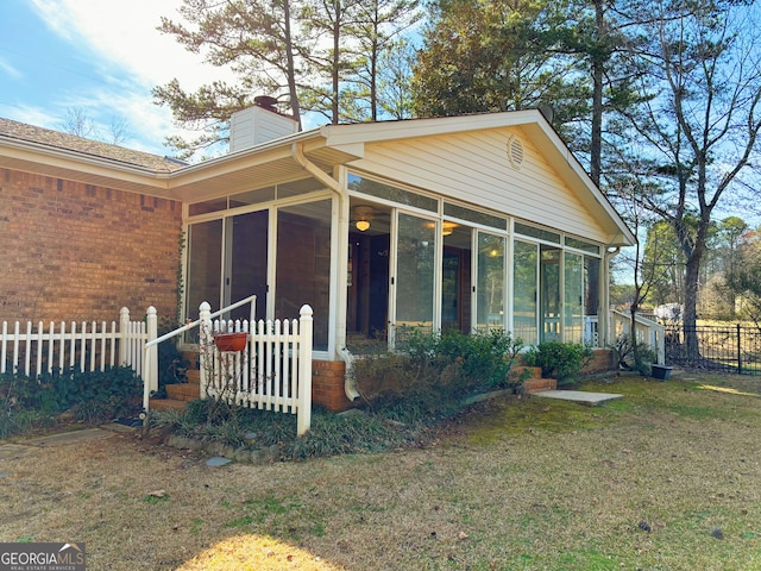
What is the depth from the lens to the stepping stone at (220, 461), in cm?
432.4
